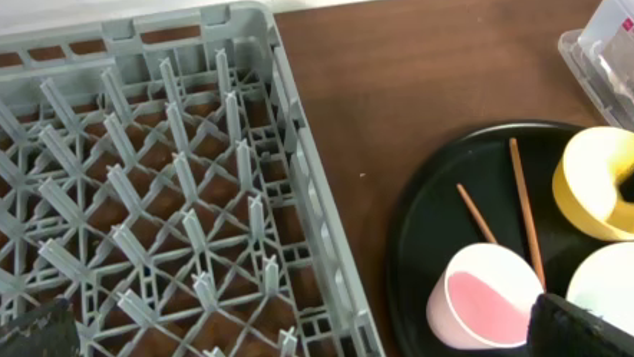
pixel (x=49, y=275) or pixel (x=85, y=9) nearer to camera
pixel (x=49, y=275)
How far is pixel (x=574, y=179) from me, looking through this camera? I need it in cm.
approx. 50 centimetres
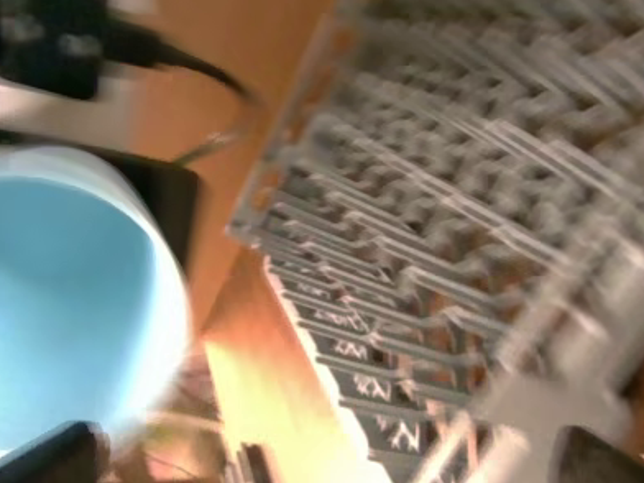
pixel (x=564, y=427) or pixel (x=450, y=197) nearer to camera
pixel (x=564, y=427)
How far is pixel (x=386, y=64) from me, looking through this camera? I need it in cm.
approx. 60 centimetres
